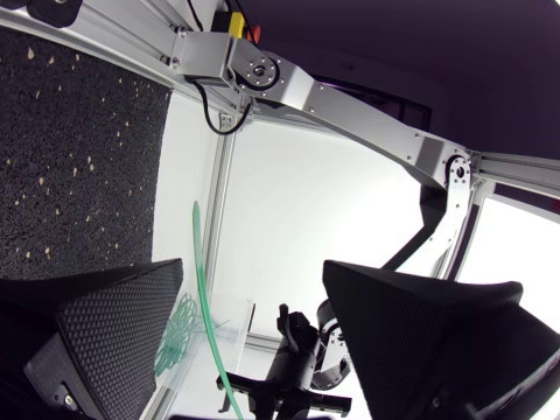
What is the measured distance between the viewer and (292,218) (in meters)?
0.75

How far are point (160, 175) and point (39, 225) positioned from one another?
0.813 feet

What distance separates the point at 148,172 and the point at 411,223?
0.73 meters

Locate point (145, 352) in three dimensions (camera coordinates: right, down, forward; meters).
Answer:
(-0.044, 0.049, 0.072)

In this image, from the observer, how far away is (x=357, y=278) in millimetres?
82

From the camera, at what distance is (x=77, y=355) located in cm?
4.0

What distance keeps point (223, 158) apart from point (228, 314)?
0.39 metres

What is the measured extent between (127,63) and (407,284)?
0.860ft

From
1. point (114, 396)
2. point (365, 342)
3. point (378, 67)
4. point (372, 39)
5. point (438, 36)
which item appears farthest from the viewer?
point (378, 67)

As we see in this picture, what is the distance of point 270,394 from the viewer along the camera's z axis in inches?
9.58

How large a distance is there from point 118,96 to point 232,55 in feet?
0.42

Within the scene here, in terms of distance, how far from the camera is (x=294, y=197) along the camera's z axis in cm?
73.6

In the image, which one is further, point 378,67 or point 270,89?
point 378,67

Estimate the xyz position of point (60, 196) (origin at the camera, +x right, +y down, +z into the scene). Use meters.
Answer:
(-0.172, -0.008, 0.156)

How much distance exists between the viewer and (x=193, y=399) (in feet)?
1.82

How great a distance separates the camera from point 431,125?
2.51 meters

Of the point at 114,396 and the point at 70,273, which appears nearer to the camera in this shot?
the point at 114,396

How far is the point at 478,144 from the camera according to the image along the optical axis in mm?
2303

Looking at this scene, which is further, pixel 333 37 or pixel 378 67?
pixel 378 67

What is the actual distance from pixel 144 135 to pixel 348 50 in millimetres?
2616

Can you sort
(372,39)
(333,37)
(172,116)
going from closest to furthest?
(172,116), (372,39), (333,37)

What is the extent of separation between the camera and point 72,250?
182 mm

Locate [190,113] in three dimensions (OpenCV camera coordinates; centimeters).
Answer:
(-15.8, -17.2, 43.4)
